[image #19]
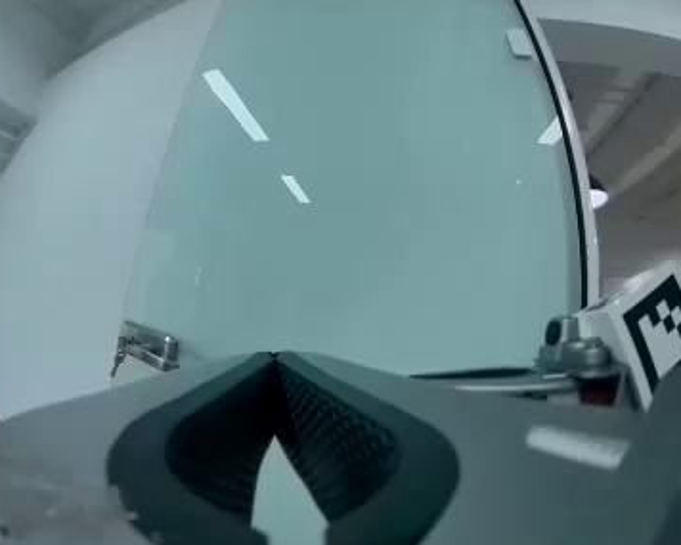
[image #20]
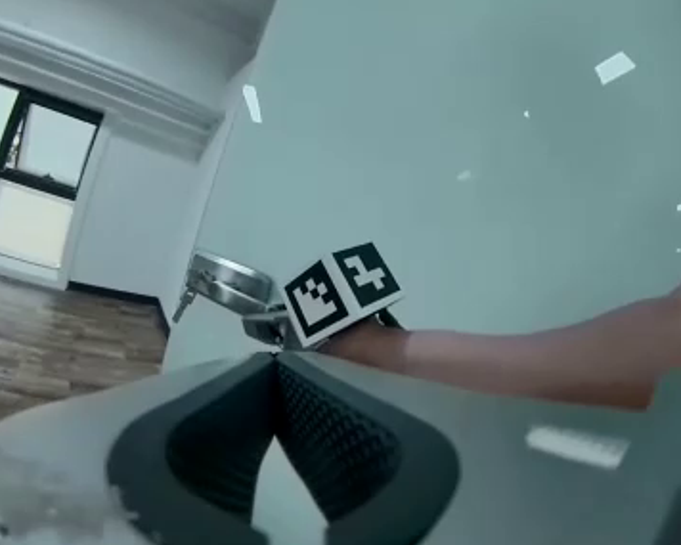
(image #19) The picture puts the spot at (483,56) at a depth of 475mm.
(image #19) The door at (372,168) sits 503mm from the camera.
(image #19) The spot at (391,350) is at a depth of 468mm.
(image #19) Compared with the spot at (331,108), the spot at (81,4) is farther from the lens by 574mm.
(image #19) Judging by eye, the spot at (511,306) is 438mm from the camera.
